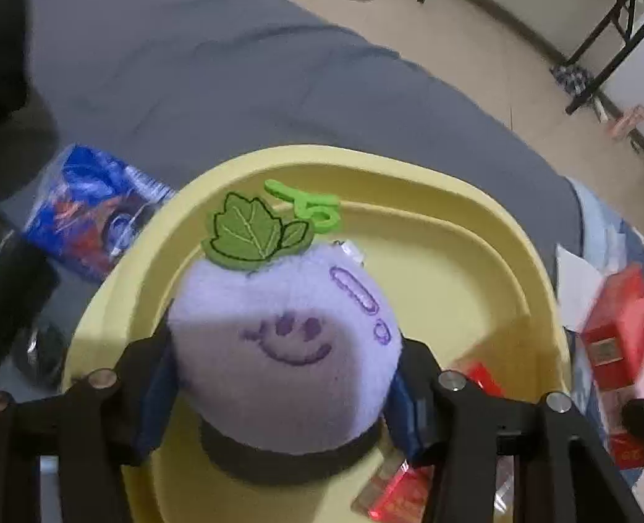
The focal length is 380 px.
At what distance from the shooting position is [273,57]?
0.751 feet

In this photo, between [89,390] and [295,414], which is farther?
[295,414]

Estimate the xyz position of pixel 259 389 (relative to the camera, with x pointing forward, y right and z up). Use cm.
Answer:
(9.2, -1.5, -3.3)

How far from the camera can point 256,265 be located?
100 mm

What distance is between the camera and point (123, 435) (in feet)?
0.218

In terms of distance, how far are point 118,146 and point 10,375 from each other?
14.4 cm

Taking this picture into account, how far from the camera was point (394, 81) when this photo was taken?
0.255 metres

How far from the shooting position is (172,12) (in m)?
0.211

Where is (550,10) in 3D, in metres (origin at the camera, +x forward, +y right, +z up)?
(1.455, 1.330, 1.299)

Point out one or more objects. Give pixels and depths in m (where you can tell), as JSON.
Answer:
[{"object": "yellow tray", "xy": [464, 249]}, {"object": "purple plush toy", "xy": [285, 348], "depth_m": 0.090}, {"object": "grey bed", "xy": [186, 50], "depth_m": 0.208}]

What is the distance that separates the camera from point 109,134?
18.8cm

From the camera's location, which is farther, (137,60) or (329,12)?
(329,12)

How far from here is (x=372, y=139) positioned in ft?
0.805

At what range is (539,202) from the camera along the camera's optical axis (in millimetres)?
277

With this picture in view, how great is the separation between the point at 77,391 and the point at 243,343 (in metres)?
0.043

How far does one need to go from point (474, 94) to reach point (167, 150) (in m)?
1.376

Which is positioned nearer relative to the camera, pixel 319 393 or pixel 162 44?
pixel 319 393

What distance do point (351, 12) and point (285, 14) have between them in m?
1.187
